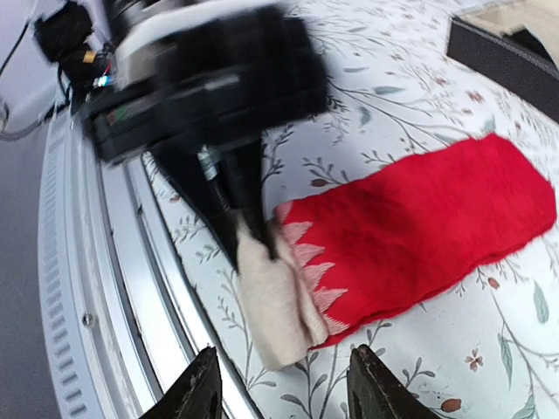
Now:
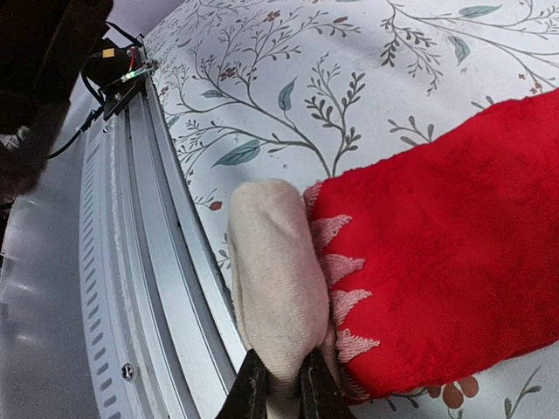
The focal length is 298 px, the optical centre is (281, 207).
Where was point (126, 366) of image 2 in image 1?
[87, 315]
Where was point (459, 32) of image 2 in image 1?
[368, 104]
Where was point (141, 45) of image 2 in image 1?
[112, 55]
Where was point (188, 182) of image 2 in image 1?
[152, 179]
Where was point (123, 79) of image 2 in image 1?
[95, 85]
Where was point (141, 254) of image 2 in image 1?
[105, 229]
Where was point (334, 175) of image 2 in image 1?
[263, 187]
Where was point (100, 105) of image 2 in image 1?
[64, 100]
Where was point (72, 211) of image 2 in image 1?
[30, 191]
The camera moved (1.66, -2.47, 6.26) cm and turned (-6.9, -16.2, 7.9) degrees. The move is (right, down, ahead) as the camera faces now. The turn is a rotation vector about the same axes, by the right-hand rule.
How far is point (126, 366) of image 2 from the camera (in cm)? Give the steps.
In image 1: (87, 315)
Lens distortion: too large to triangulate
Depth: about 13.2 cm
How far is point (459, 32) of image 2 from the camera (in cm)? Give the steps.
In image 1: (368, 104)
Lens distortion: too large to triangulate
Depth: about 12.7 cm
